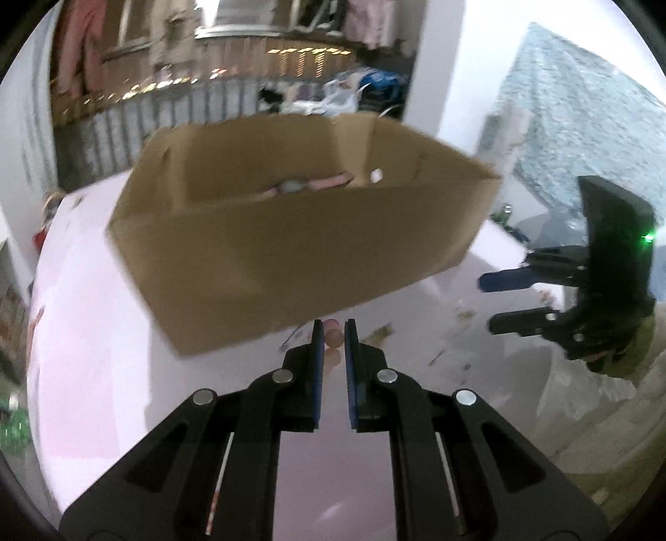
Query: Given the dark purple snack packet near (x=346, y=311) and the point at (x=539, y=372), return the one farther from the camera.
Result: not in this picture
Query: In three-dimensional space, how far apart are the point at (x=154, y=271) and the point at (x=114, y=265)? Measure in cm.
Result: 17.0
